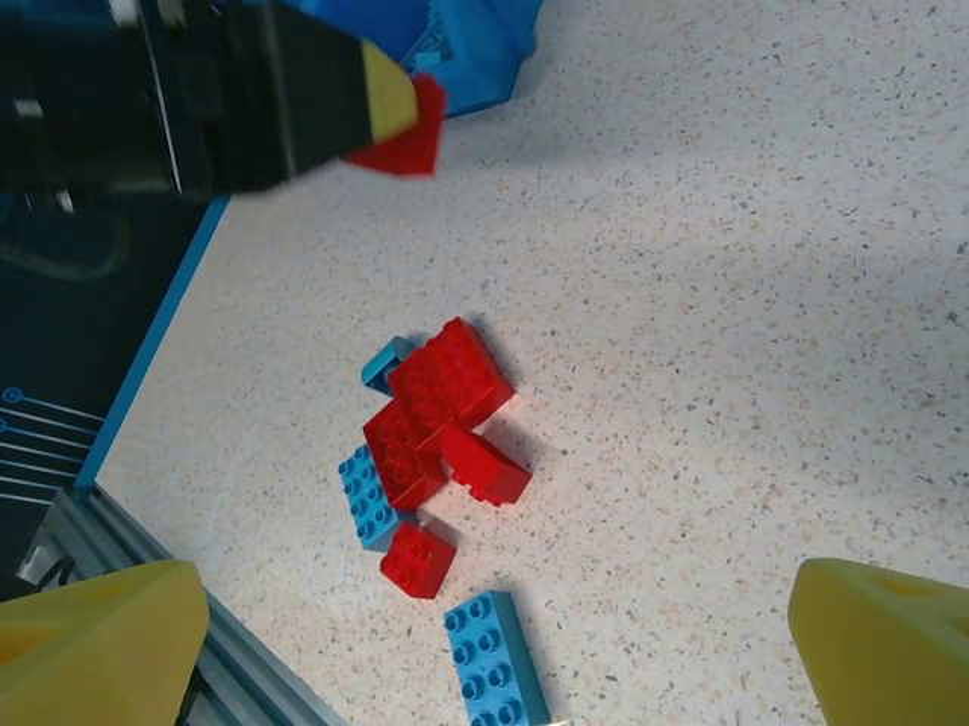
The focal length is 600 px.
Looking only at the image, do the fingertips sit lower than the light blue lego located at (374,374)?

Yes

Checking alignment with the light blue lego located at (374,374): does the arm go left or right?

Left

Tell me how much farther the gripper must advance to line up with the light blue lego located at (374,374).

28.0 centimetres

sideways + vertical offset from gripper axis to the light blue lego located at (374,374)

Left by 7.6 centimetres / down by 10.4 centimetres

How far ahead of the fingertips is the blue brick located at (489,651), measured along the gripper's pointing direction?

12.3 centimetres

